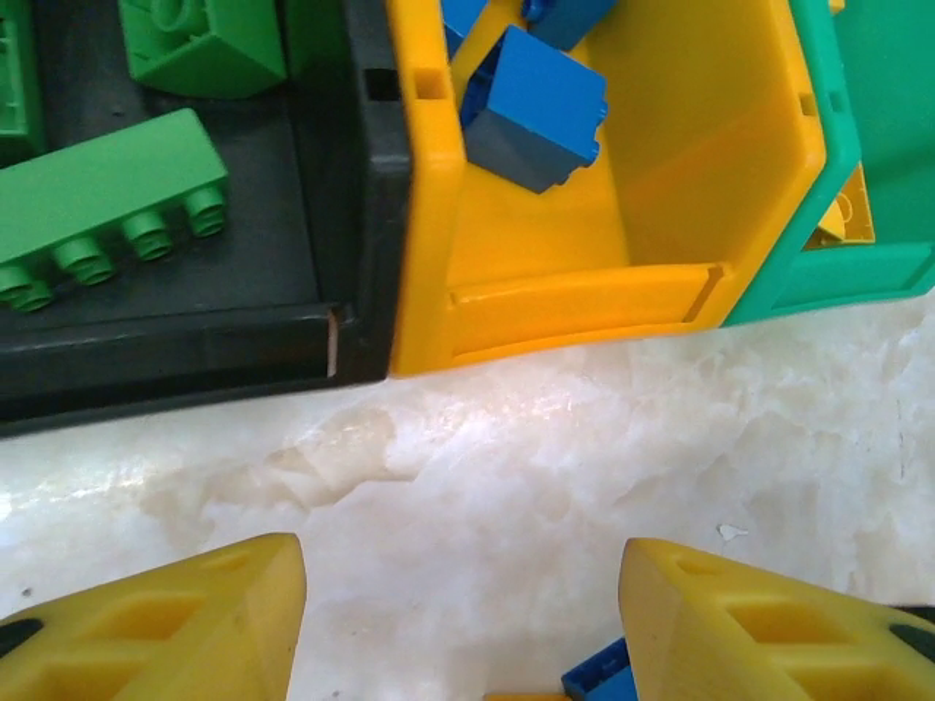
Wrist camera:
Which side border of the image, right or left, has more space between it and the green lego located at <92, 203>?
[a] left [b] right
b
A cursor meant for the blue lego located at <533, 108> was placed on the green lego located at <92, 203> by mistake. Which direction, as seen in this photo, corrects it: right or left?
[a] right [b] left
a
